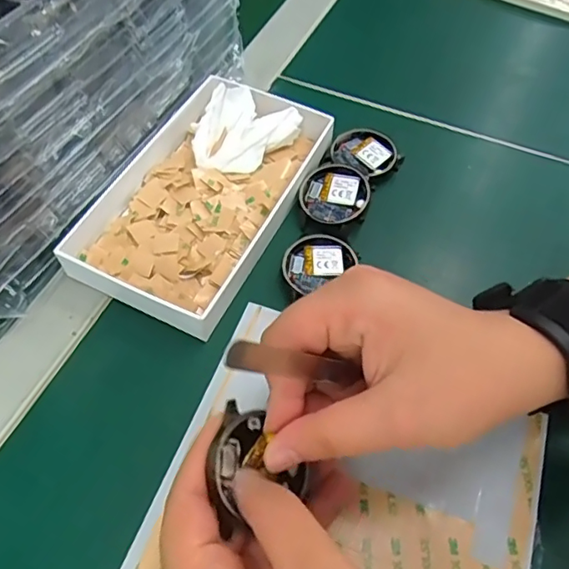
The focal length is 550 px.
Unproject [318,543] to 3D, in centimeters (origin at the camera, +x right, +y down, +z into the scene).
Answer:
(1.2, 8.9, 18.8)

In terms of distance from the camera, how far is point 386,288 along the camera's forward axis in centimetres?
20.8

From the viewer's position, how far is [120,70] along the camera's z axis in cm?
32.7

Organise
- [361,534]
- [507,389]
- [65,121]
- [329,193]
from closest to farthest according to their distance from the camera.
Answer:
1. [507,389]
2. [361,534]
3. [65,121]
4. [329,193]

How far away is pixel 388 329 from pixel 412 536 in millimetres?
114

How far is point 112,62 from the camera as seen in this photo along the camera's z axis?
31.9 centimetres

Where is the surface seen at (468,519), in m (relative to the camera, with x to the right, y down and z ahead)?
(0.085, 0.109, 0.254)

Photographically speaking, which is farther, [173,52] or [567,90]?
[567,90]

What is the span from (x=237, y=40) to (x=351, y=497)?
34.4cm

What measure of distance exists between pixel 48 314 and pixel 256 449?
16.6 cm

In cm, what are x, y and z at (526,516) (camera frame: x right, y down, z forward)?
(11.2, 10.8, 25.4)

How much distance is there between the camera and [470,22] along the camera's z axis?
1.655 ft

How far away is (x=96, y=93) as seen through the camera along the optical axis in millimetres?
312

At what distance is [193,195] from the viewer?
351 mm

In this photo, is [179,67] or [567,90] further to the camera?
[567,90]

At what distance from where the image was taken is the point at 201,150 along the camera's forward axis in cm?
36.2

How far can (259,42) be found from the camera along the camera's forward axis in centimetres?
44.6

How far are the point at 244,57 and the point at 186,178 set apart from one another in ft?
0.451

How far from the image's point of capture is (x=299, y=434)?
209 millimetres

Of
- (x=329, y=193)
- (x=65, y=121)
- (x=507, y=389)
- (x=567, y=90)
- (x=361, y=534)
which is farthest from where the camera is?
(x=567, y=90)

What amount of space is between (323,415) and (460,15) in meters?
0.449

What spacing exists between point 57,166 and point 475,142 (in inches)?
11.18

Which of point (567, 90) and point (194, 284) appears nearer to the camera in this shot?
point (194, 284)
